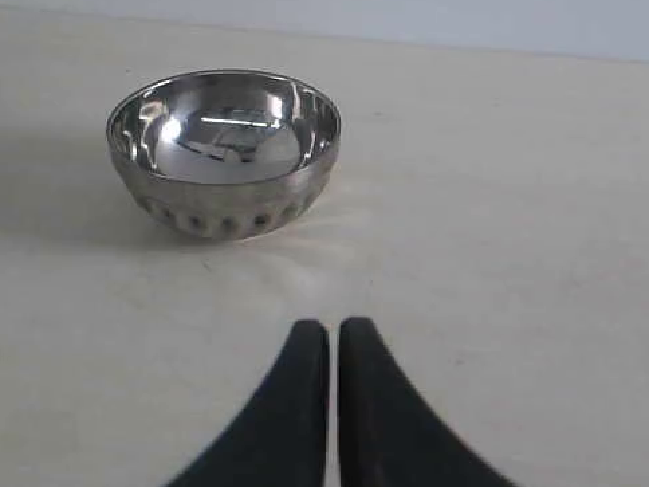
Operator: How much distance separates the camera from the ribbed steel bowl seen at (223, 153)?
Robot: Depth: 42.7 centimetres.
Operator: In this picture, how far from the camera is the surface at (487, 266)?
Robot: Estimated at 39.7 centimetres.
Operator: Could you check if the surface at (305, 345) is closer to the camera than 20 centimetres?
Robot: yes
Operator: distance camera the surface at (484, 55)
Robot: The surface at (484, 55) sits about 63.6 centimetres away.
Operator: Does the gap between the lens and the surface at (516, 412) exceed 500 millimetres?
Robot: no
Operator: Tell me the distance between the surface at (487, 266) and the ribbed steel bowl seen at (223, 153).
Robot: Around 18.1 centimetres, point to point.
